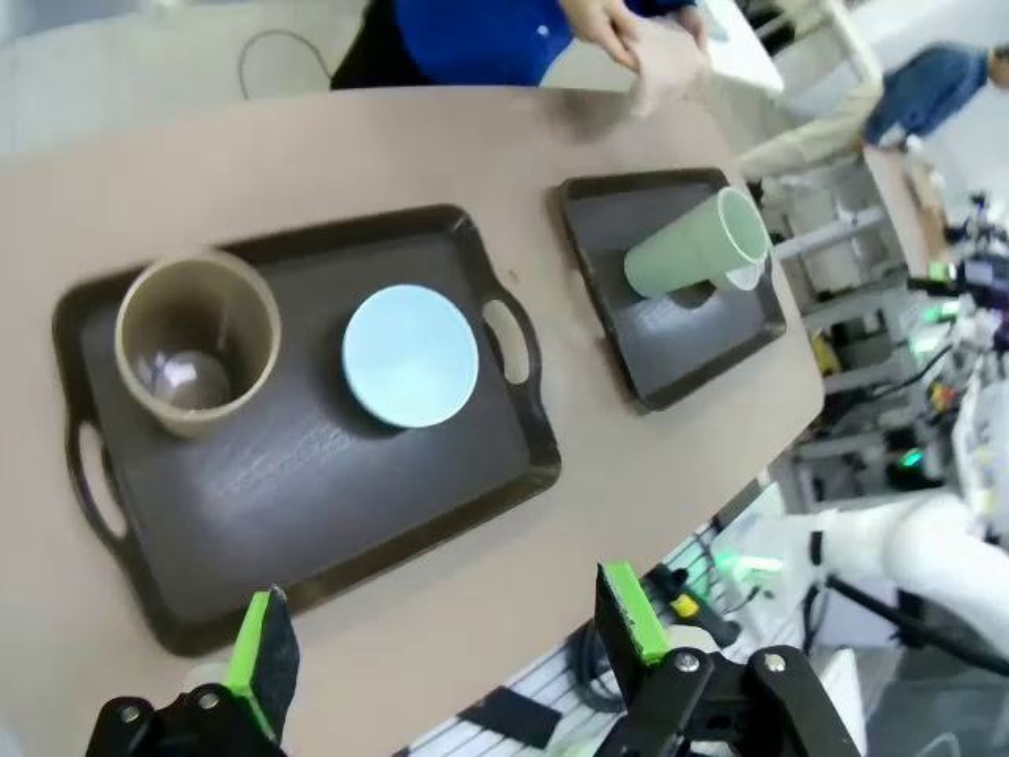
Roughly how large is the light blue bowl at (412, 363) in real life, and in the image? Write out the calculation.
Physical size ≈ 11.5 cm
Edge pixels: (409, 286), (409, 428)
Size in the image = 428 - 286 = 142 px
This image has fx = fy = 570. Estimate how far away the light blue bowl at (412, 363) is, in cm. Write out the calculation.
Depth = focal length · physical size / size in the image = 570 · 11.5 / 142 = 46.2 cm
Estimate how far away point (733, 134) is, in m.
2.652
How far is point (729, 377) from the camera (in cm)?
74.9
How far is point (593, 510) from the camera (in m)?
0.584
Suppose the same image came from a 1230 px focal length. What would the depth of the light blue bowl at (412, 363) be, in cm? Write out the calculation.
Depth = focal length · physical size / size in the image = 1230 · 11.5 / 142 = 99.6 cm
